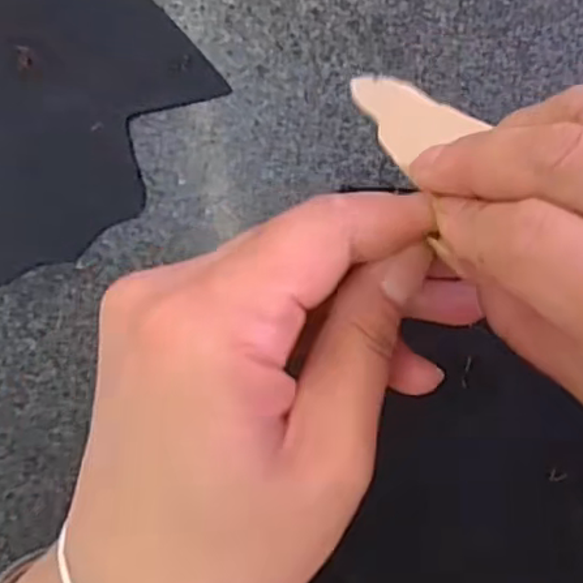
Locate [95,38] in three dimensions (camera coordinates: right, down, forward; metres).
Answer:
(-0.089, -0.120, 0.361)

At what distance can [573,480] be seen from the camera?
275 millimetres

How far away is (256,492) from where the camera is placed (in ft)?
0.566

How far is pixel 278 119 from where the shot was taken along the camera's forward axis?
0.354 m

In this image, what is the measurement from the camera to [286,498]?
0.176 meters

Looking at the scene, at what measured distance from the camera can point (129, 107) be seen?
1.179ft

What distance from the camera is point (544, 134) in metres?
0.159

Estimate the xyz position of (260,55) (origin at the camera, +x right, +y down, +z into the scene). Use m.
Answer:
(-0.013, -0.113, 0.354)

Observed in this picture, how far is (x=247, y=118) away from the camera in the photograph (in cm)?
35.6

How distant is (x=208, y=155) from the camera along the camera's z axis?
0.358 meters

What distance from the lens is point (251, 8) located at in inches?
13.94

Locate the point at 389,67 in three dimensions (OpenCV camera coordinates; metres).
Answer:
(0.047, -0.107, 0.346)
